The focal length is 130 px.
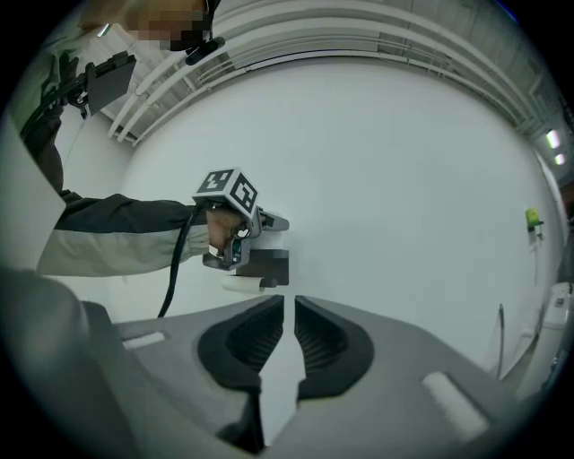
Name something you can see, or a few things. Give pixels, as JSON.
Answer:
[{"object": "black cable", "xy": [175, 263]}]

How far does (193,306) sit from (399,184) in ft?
2.863

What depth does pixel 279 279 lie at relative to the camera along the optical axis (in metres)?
0.380

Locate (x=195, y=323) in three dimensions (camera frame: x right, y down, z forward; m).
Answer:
(-0.049, 0.050, 0.054)

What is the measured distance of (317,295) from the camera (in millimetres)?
352

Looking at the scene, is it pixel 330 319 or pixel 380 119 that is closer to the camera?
pixel 330 319

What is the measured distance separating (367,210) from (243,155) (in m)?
0.520

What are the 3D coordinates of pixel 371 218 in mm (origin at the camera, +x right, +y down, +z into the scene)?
(245, -27, 360)

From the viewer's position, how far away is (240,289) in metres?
0.299

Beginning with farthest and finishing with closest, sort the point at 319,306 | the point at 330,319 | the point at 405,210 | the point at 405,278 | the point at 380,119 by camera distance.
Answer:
the point at 380,119
the point at 405,210
the point at 405,278
the point at 319,306
the point at 330,319

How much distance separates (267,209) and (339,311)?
39.6cm

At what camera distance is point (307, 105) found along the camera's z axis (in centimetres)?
51.8

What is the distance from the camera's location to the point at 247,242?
25.1 cm

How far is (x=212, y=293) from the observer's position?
0.424 metres

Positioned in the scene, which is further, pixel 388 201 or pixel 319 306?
pixel 388 201

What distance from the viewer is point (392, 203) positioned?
353 millimetres

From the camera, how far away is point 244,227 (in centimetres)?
23.7

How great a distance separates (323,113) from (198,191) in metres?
0.615
